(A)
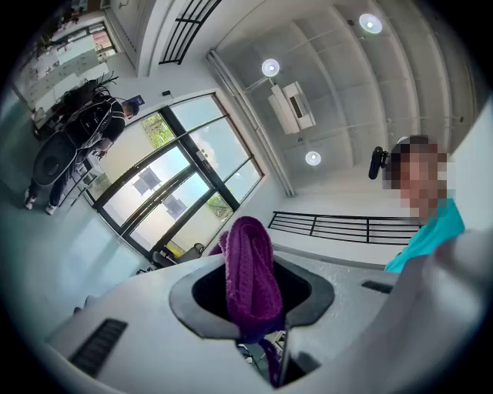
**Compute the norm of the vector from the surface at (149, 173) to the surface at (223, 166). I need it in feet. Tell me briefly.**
About 6.7ft apart.

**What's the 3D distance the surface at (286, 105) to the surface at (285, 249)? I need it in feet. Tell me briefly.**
About 14.6ft.

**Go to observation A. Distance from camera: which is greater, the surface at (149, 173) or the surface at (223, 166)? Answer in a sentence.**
That would be the surface at (223, 166).

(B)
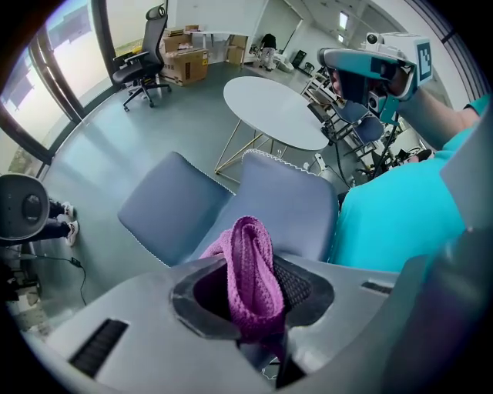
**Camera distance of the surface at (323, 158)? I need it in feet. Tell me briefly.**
About 5.1ft.

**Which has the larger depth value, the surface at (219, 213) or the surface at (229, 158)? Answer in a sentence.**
I'd go with the surface at (229, 158).

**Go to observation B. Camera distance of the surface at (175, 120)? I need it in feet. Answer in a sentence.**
The camera is 3.3ft from the surface at (175, 120).

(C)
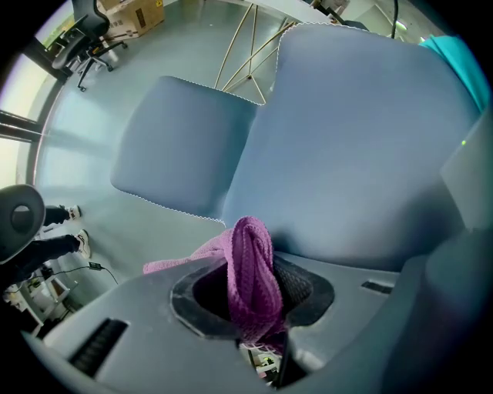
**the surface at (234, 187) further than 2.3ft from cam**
no

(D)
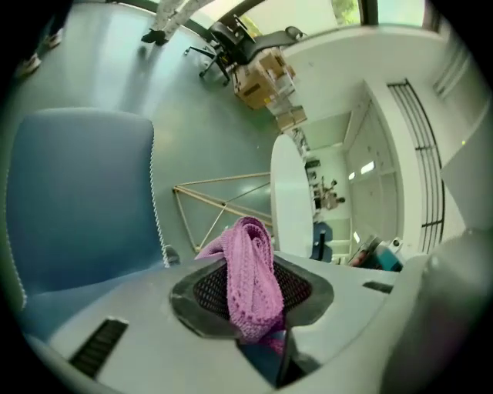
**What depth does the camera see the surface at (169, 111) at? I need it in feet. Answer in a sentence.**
That's 2.1ft.

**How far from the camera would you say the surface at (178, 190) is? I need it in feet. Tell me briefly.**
Roughly 2.2ft from the viewpoint.

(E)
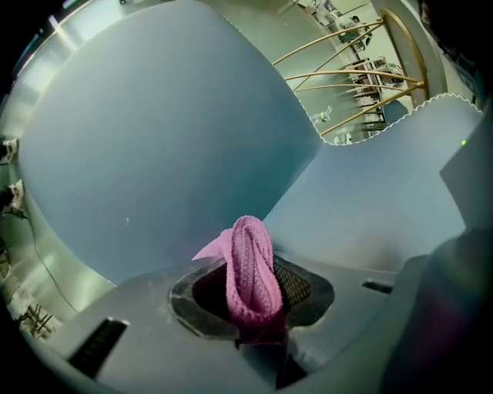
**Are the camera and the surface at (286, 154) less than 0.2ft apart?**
no

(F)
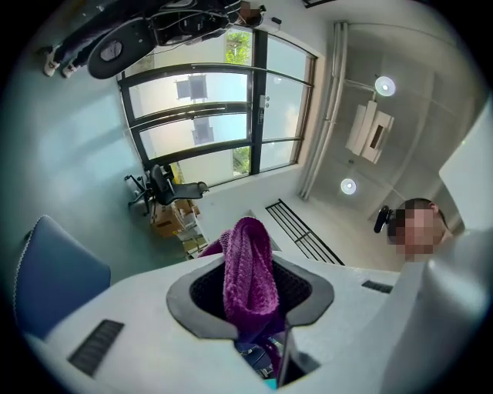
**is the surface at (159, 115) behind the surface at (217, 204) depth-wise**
no

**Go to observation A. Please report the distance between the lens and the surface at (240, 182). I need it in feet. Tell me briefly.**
Close to 13.2ft.

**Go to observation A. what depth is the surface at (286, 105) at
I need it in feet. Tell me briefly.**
9.9ft.

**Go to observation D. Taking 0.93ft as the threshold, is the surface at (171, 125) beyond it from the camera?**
yes

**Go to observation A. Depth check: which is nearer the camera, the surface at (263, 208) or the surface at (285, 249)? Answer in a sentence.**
The surface at (285, 249) is the nearer one.

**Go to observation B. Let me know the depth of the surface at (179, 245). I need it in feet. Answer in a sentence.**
I'd say 1.2ft.

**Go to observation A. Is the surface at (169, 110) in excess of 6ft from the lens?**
yes

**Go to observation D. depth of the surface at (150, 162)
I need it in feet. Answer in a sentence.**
It's roughly 0.8ft from the lens.

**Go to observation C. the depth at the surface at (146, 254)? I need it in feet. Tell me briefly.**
2.1ft or so.

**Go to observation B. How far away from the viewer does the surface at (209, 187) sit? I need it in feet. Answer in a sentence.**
It's about 1.5ft away.

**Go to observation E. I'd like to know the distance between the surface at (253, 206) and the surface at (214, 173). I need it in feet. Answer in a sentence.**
I get 0.2ft.

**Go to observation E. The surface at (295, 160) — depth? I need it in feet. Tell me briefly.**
Roughly 0.5ft from the viewpoint.

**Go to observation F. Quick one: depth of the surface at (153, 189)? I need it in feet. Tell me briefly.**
Depth: 4.4ft.

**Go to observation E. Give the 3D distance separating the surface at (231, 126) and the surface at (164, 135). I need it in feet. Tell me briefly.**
~0.2ft

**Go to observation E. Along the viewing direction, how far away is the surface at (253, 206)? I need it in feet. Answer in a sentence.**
I'd estimate 0.5ft.

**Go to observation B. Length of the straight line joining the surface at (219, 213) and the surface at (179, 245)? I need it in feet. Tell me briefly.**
Around 0.6ft, point to point.

